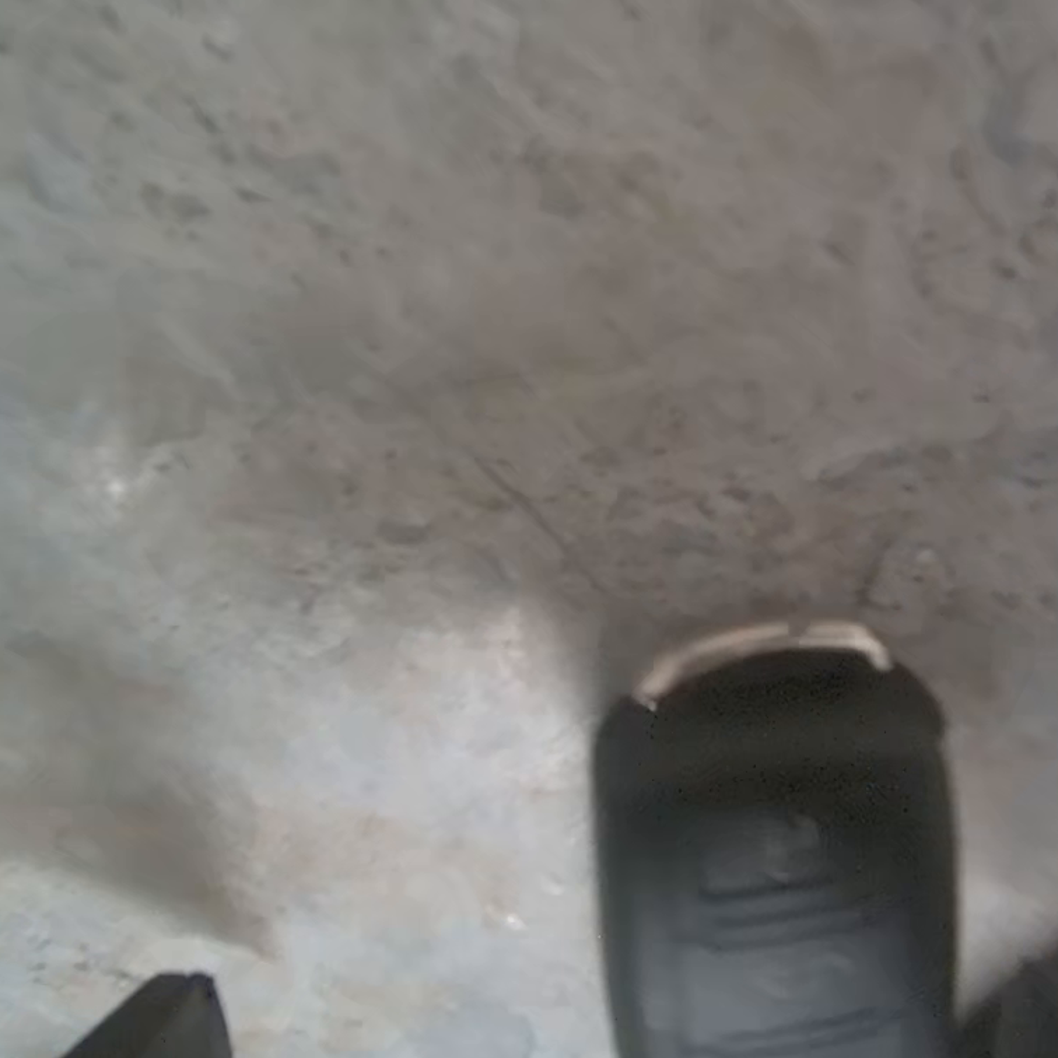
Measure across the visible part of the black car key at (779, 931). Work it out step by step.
Physical size ≈ 3.2 cm
Opposite edges: (604, 941), (953, 922)
Size in the image = √((953 − 604)² + (941 − 922)²) = 350 px
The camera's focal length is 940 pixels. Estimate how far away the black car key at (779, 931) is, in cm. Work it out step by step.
Depth = focal length × physical size / size in the image = 940 × 3.2 / 350 = 8.6 cm
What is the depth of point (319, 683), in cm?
8.8
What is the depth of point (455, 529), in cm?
8.2
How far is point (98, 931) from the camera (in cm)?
10.0
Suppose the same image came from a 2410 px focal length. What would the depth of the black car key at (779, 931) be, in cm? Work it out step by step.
Depth = focal length × physical size / size in the image = 2410 × 3.2 / 350 = 22.0 cm
